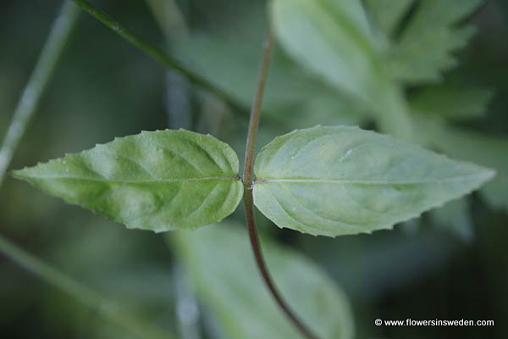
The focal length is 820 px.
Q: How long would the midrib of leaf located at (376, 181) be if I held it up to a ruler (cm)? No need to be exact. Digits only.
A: 5
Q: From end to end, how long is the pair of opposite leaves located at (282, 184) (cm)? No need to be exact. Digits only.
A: 9
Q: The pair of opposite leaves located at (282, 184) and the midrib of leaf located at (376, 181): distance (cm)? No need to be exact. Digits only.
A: 2
